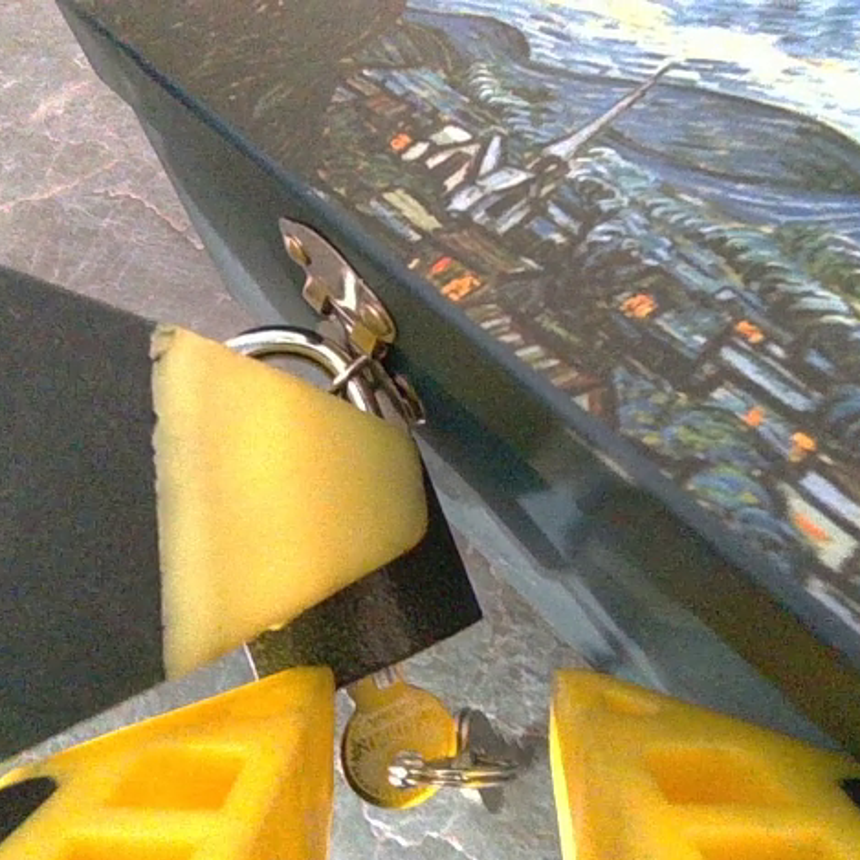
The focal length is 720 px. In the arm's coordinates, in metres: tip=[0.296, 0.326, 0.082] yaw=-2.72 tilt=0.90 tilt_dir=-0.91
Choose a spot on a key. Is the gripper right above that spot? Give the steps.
Key: at (395, 743)
Going straight down, the gripper lands at: (476, 708)
Error right in the image ≈ -0.010 m
Error up in the image ≈ -0.004 m
Image right, in the arm's axes = (cos(yaw), sin(yaw)) = (cos(-2.72), sin(-2.72)) = (-0.912, -0.409)
Image up, in the arm's axes = (-sin(yaw), cos(yaw)) = (0.409, -0.912)
Move = error right · image right + error up · image up = -0.010 · (-0.912, -0.409) + (-0.004) · (0.409, -0.912) = (0.007, 0.008) m
Target = tip + move = (0.296, 0.326) + (0.007, 0.008) = (0.303, 0.334) m
Distance to move = √(0.007² + 0.008²) = 0.011 m
Lined up (within 0.02 m)? 0.011 < 0.02, so yes
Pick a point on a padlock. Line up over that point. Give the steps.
Padlock: at (382, 620)
Going straight down, the gripper lands at: (476, 708)
Error right in the image ≈ -0.007 m
Error up in the image ≈ 0.011 m
Image right, in the arm's axes = (cos(yaw), sin(yaw)) = (cos(-2.72), sin(-2.72)) = (-0.912, -0.409)
Image up, in the arm's axes = (-sin(yaw), cos(yaw)) = (0.409, -0.912)
Move = error right · image right + error up · image up = -0.007 · (-0.912, -0.409) + 0.011 · (0.409, -0.912) = (0.011, -0.007) m
Target = tip + move = (0.296, 0.326) + (0.011, -0.007) = (0.307, 0.319) m
Distance to move = √(0.011² + (-0.007)²) = 0.013 m
Lined up to begin with (within 0.02 m)? 0.013 < 0.02, so yes
